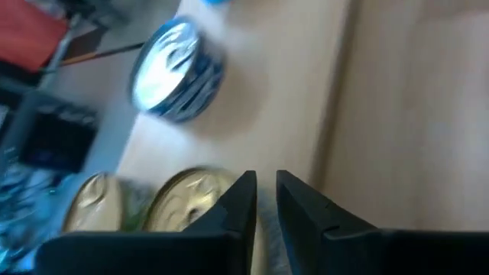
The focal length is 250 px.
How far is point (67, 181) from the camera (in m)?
2.432
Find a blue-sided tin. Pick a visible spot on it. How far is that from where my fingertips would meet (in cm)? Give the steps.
Where the fingertips would meet: at (269, 183), depth ≈ 11.0 cm
Blue-sided tin: at (177, 73), depth ≈ 18.1 cm
Ahead = object depth - fingertip depth = 18.1 - 11.0 = 7.1 cm
Right of the fingertips ≈ -6.0 cm
Down from the fingertips ≈ -6.7 cm
Total distance = sqrt(ahead^2 + right^2 + down^2) = sqrt(7.1^2 + (-6.0)^2 + (-6.7)^2) = 11.5 cm
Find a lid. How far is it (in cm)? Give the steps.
Location: (169, 52)
Edges: (136, 105), (189, 22)
Size in pixels = sqrt((189 - 136)^2 + (105 - 22)^2) = 98 px
Real size ≈ 7.9 cm
Distance from the camera = focal length * real size / size in pixels = 250 * 7.9 / 98 = 20.2 cm
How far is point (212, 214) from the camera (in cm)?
6.6
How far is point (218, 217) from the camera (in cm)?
6.4
